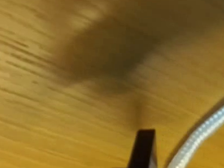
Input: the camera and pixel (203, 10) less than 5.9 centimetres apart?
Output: No.
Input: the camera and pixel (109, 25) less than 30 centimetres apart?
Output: Yes.
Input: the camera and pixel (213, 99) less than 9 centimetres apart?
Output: No.
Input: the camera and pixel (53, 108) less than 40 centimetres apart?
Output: Yes.
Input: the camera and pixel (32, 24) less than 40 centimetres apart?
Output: Yes.
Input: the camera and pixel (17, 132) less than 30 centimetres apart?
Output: Yes.
